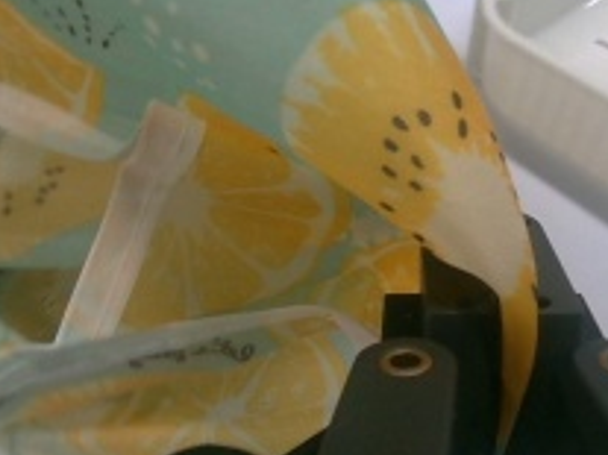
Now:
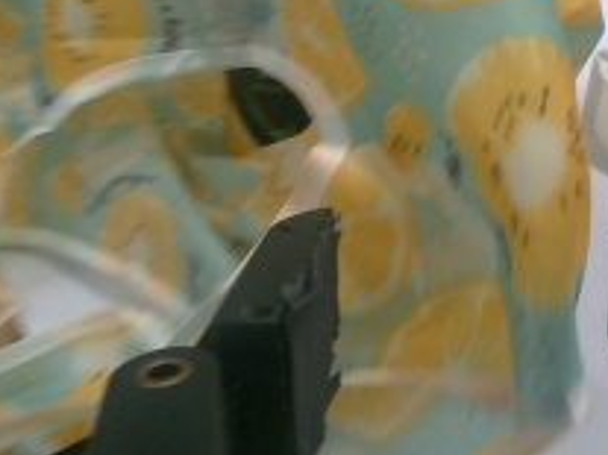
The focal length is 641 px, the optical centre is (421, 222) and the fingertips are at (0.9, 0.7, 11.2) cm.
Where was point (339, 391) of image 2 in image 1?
out of view
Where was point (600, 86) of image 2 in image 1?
[485, 32]
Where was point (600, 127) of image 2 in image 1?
[487, 85]
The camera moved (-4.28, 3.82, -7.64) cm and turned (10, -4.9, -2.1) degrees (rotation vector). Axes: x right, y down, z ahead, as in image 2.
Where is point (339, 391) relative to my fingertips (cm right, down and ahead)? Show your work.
Same point in image 1: out of view, so can't triangulate
Estimated depth ≈ 15.9 cm
Right of the camera = (x − centre x) × depth / focal length = (339 − 421) × 15.9 / 641 = -2.0 cm
Down from the camera = (y − centre y) × depth / focal length = (391 − 222) × 15.9 / 641 = 4.2 cm
Offset = (right, down, depth) − fingertips = (-2.0, 4.2, 15.9) − (0.9, 0.7, 11.2) = (-2.9, 3.5, 4.7) cm
Would the fingertips close on that exact spot? no
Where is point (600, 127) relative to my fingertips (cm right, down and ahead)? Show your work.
Same point in image 1: (487, 85)
Lens distortion: small
Corrected for the turn = (487, 85) rotated by (-10, 4.9, 2.1) degrees = (544, 201)
Shift in y = 201 − 127 = 74 px
Pixels from centre = 201 − 222 = -21 px
Depth = (focal length × move down − pixels from centre × move ahead) / shift = (641 × 3.82 − (-21) × (-7.64)) / 74 = (2448.62 − 160.44) / 74 = 2288.18 / 74 = 30.9 cm
Right of the camera = (x − centre x) × depth / focal length = (600 − 421) × 30.9 / 641 = 8.6 cm
Down from the camera = (y − centre y) × depth / focal length = (127 − 222) × 30.9 / 641 = -4.6 cm
Offset = (right, down, depth) − fingertips = (8.6, -4.6, 30.9) − (0.9, 0.7, 11.2) = (7.7, -5.3, 19.7) cm
Would the fingertips close on that exact spot? no
